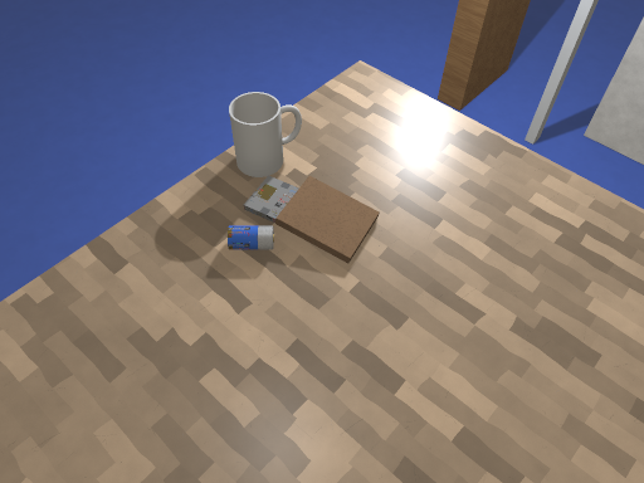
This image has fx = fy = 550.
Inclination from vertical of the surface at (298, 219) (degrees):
82
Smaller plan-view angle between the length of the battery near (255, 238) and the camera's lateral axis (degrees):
0
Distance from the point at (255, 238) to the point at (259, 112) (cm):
22
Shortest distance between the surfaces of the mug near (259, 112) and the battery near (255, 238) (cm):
12
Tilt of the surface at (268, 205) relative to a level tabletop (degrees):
0
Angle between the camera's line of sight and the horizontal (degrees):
52
